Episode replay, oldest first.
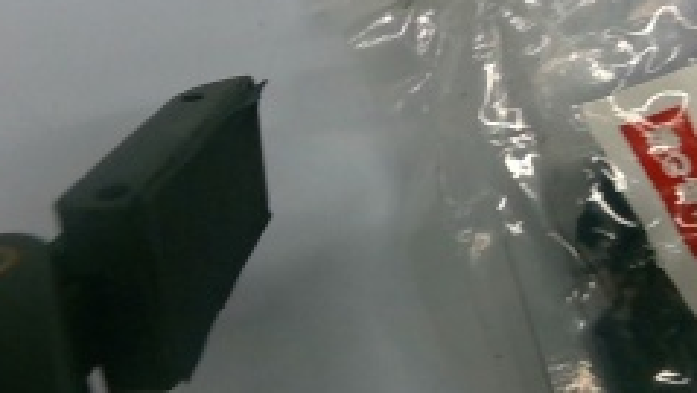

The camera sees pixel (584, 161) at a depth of 4.8 inches.
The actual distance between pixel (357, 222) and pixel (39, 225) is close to 2.2 inches.
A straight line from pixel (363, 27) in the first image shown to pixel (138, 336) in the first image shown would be 3.2 inches long.
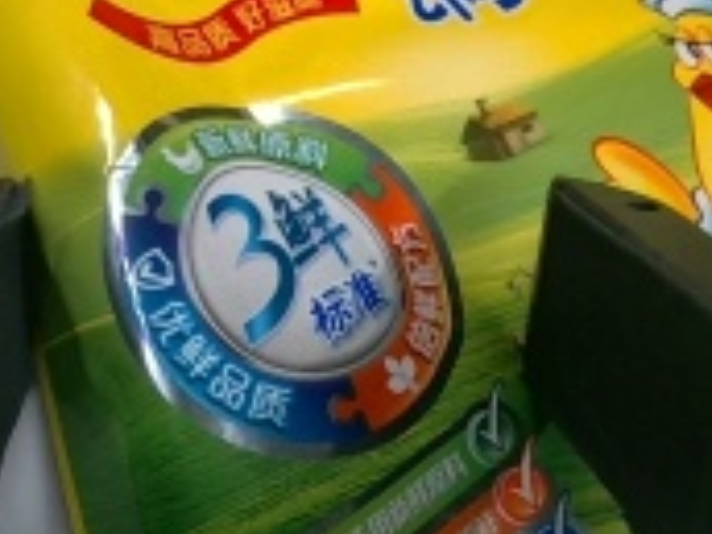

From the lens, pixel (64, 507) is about 3.8 inches away.
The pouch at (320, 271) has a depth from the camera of 3.8 inches.
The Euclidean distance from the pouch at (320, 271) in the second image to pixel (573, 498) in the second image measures 1.4 inches.
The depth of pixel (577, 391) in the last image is 3.6 inches.
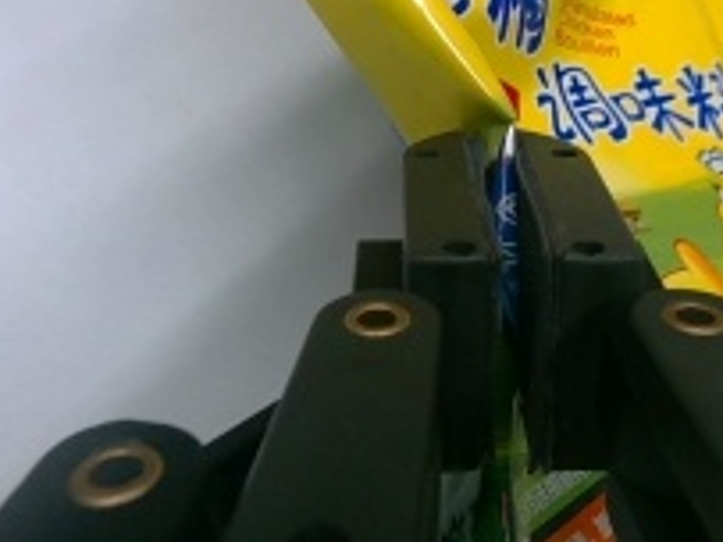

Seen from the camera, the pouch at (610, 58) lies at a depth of 6.1 inches.
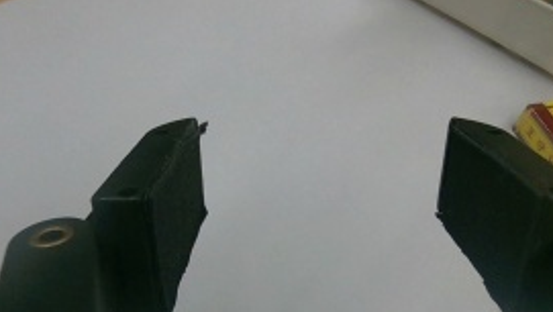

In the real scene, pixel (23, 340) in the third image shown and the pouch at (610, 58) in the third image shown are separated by 5.1 inches, point to point.
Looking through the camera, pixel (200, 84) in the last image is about 12.0 inches away.
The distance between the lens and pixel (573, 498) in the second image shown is 3.9 inches.
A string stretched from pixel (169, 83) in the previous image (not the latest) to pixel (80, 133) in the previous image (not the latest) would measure 0.9 inches.
